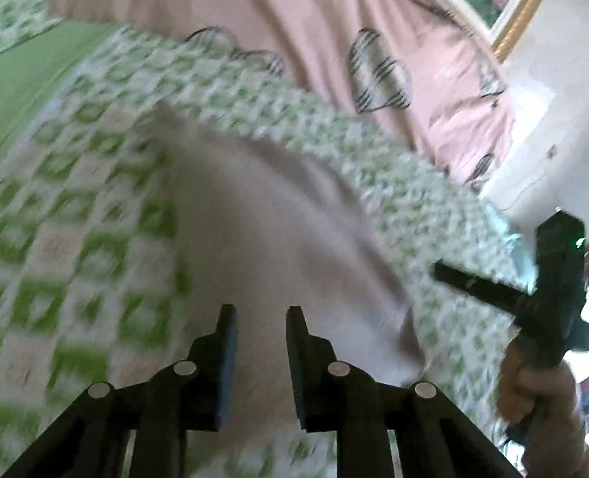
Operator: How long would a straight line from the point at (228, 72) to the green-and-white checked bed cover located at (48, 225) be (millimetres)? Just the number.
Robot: 394
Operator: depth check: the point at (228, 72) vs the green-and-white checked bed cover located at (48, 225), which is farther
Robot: point at (228, 72)
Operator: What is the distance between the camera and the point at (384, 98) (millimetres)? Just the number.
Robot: 585
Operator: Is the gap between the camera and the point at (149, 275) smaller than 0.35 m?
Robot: Yes.
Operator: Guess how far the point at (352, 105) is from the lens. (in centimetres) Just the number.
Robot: 59.2
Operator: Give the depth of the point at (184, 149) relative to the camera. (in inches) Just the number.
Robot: 9.1
